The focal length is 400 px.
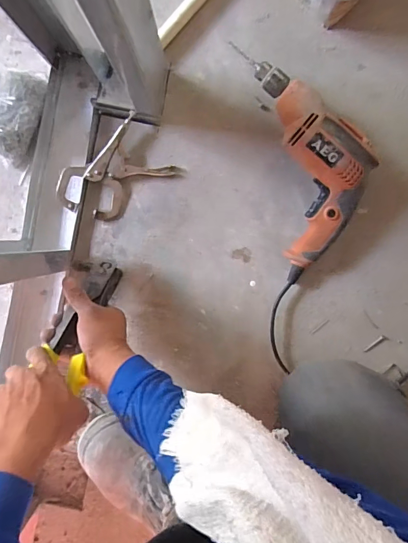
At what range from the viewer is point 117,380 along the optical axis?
1.462ft

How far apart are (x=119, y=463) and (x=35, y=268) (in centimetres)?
30.2

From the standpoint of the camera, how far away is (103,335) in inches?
19.13

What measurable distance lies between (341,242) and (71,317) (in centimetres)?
39.5

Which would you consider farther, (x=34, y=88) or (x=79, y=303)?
(x=34, y=88)

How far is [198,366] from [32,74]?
0.495 m

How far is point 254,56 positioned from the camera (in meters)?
0.590

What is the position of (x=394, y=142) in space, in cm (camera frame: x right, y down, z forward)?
(27.8, -18.8, 58.0)

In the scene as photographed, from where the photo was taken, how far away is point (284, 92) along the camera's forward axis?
542mm

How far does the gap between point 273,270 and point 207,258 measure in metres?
0.103

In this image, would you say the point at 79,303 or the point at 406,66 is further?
the point at 406,66

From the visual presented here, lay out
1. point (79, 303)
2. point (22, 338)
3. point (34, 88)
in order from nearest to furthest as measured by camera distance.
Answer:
point (79, 303) → point (34, 88) → point (22, 338)

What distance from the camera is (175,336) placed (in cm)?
61.0

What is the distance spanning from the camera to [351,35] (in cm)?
57.9

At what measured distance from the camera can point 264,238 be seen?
0.609 m

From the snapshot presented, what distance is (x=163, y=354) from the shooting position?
2.000 ft

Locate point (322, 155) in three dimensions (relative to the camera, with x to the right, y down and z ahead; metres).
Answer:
(0.159, -0.156, 0.536)

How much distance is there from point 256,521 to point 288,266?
0.397 m

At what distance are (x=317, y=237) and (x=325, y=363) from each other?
0.176 m

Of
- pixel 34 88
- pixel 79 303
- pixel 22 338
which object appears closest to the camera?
pixel 79 303

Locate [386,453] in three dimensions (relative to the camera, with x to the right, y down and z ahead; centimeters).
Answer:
(19.6, 19.5, 42.8)

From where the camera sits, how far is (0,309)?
24.06 inches
